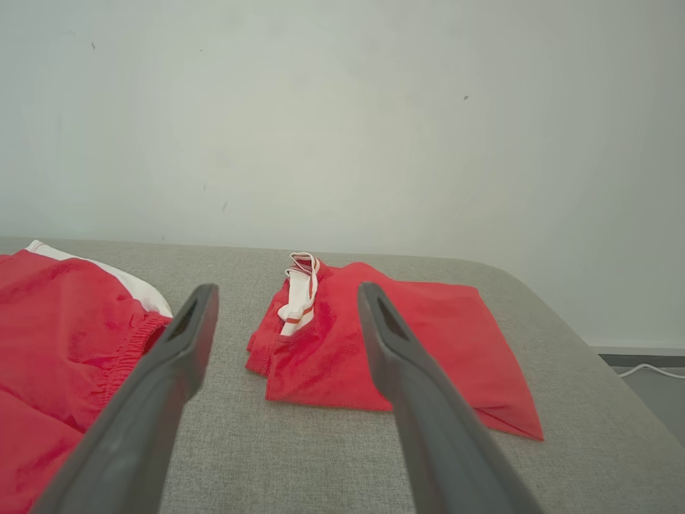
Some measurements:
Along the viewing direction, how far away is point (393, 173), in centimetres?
59.8 cm
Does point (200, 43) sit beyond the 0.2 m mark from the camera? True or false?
True
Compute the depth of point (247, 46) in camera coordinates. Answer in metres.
0.482 m
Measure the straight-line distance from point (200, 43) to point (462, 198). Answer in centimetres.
48.2 cm
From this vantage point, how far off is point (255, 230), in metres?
0.618 m
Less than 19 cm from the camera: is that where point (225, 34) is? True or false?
False
